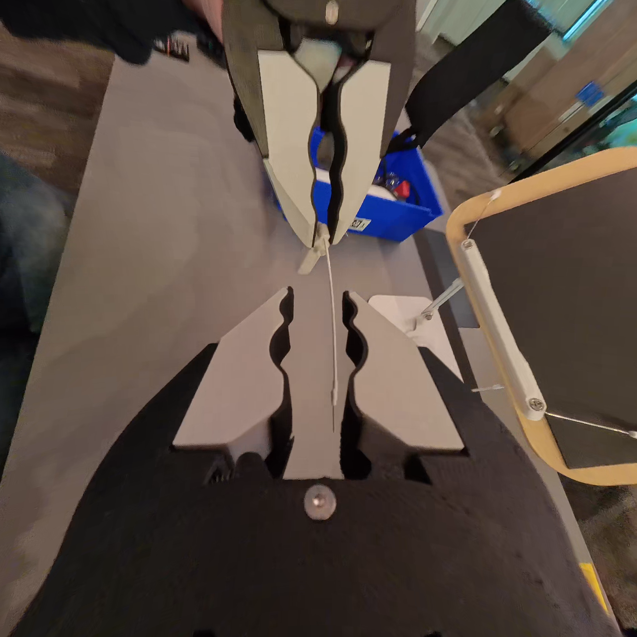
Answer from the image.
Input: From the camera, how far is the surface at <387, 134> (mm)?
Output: 149 millimetres
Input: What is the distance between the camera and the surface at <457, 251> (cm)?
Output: 34.5 centimetres
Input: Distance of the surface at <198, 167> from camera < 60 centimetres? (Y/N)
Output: Y
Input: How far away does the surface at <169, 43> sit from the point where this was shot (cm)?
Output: 51.4 centimetres
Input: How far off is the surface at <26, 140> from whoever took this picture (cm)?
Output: 101.0 centimetres
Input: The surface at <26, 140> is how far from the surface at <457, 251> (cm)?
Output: 156.0 centimetres
